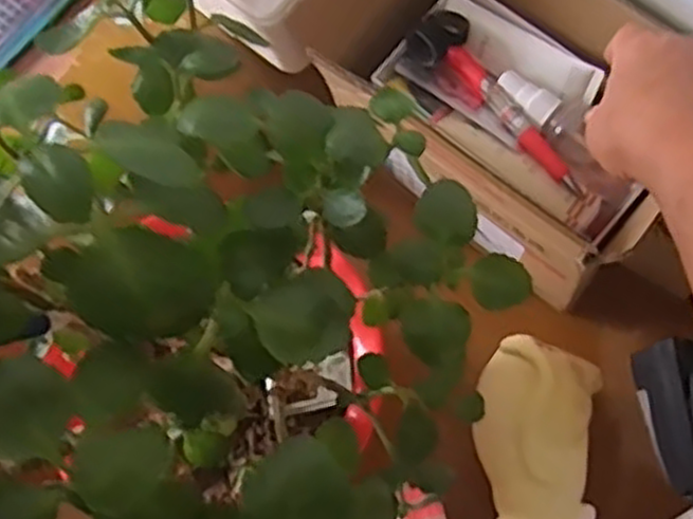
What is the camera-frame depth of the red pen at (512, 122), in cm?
49.5
